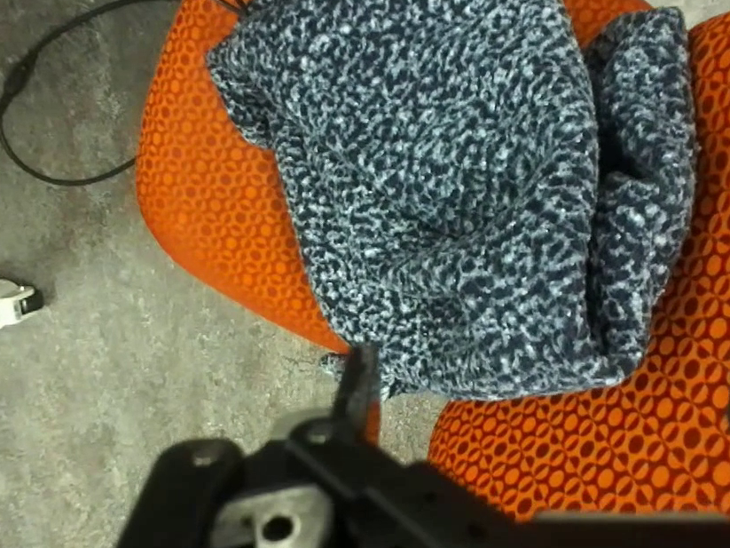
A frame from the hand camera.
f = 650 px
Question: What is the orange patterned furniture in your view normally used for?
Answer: Sitting on

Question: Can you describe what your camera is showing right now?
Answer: A speckled dark and light knitted fabric is draped over orange patterned seats above a mottled grey floor, with a black cable and a small white object to the left and part of my gripper at the bottom.

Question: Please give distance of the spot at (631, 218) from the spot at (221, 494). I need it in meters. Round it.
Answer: 0.32 meters

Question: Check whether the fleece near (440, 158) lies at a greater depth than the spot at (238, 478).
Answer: yes

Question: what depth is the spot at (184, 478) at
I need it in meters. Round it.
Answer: 0.10 meters

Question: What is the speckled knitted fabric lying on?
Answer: The orange patterned seats

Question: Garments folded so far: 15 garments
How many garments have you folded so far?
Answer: 15 garments

